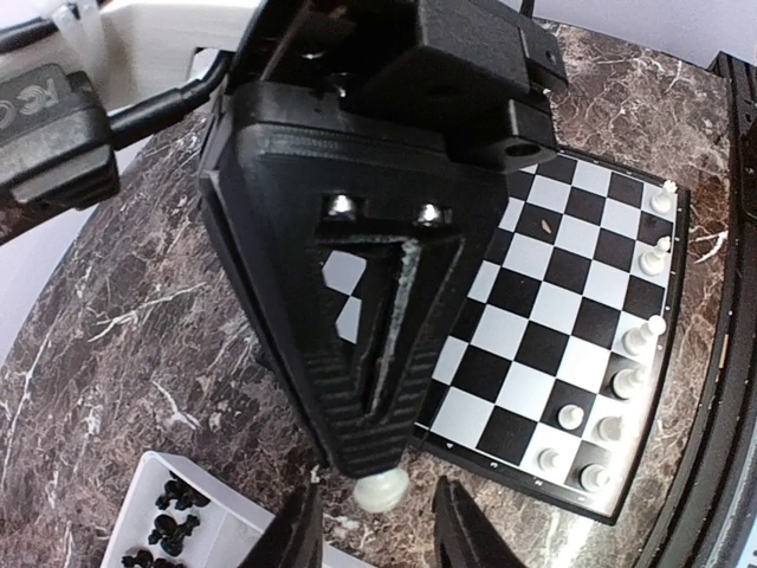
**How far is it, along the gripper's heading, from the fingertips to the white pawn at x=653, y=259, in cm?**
About 17.4 cm, forward only.

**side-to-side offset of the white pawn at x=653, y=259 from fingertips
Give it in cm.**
Just about 20.7 cm right.

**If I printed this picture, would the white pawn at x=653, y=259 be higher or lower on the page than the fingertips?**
In the picture, the white pawn at x=653, y=259 appears higher than the fingertips.

